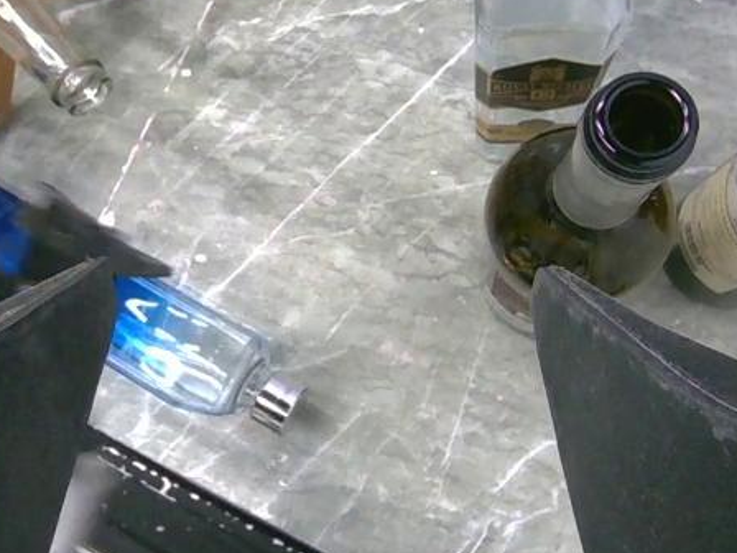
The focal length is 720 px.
### If the gripper moves 2 cm straight forward, do its fingertips undershoot the position level with the uncorked dark green wine bottle at pixel (599, 195)?
Options: No | Yes
Yes

### Would the uncorked dark green wine bottle at pixel (599, 195) be to the left of the fingers in this picture?
Options: Yes | No
No

